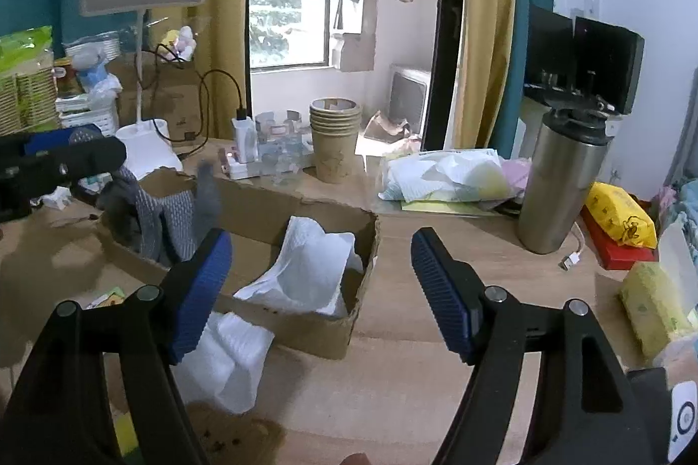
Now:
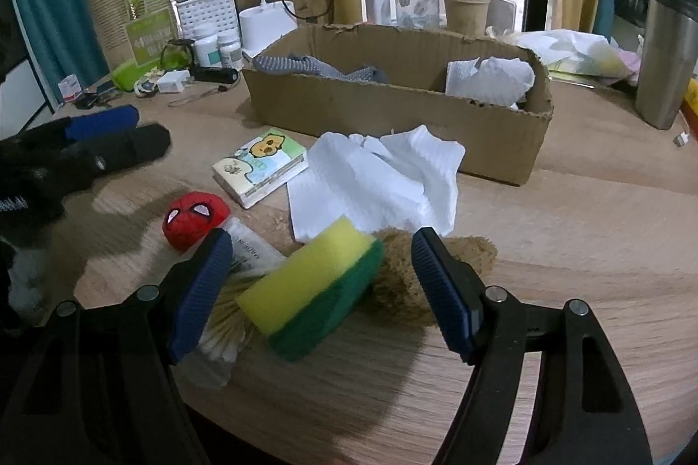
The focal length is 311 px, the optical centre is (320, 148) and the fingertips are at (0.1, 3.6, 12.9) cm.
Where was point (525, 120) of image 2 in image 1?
[322, 324]
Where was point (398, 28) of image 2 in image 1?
[240, 183]
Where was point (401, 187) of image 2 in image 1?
[207, 367]
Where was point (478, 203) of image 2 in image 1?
[290, 376]
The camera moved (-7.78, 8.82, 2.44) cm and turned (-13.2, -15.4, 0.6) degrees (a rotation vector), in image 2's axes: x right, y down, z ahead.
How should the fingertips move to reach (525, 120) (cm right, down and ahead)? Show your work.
Match in image 1: (322, 324)
Lens distortion: too large to triangulate
Estimated depth ≈ 16.6 cm
Right of the camera ≈ 13.0 cm
Down from the camera ≈ -1.8 cm
Offset = (right, down, depth) - fingertips = (13.0, -1.8, 16.6) - (0.1, 3.6, 12.9) = (12.9, -5.4, 3.7) cm
Between the fingers? no
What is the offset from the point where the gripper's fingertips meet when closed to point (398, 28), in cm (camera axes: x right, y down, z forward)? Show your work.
Match in image 1: (240, 183)
Lens distortion: too large to triangulate
Estimated depth ≈ 30.3 cm
Right of the camera ≈ 8.2 cm
Down from the camera ≈ -12.7 cm
Offset = (right, down, depth) - fingertips = (8.2, -12.7, 30.3) - (0.1, 3.6, 12.9) = (8.1, -16.3, 17.4) cm
Between the fingers? no
